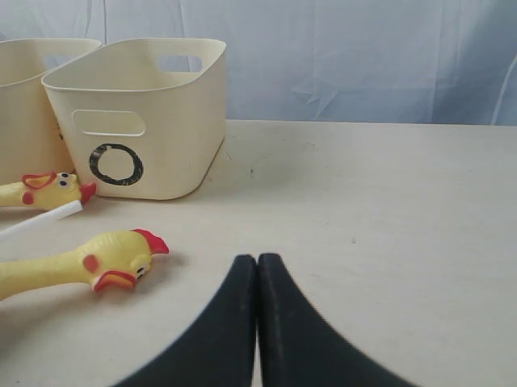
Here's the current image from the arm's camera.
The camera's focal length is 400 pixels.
Operator: how far left-right is the rubber chicken at pixel <47, 191> relative to the hand
Measure in millimeters. No need to be exact. Answer in a sentence.
Robot: Lining my fingers up with the rubber chicken at pixel <47, 191> takes a sideways move of 230 millimetres to the left.
Operator: In the direction the fingers point, how far is the rubber chicken at pixel <47, 191> ahead of the jaws? Measure in millimeters. No need to be exact. Answer in a sentence.
Robot: Along the tool axis, the rubber chicken at pixel <47, 191> sits beyond the tool tip by 314 millimetres.
